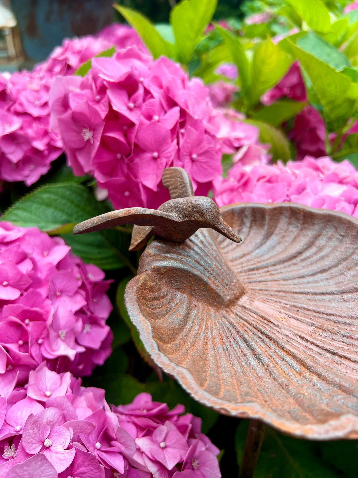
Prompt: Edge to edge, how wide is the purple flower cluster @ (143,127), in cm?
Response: roughly 17.0 centimetres

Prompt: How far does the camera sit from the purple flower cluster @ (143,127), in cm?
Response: Looks like 42.6 centimetres.

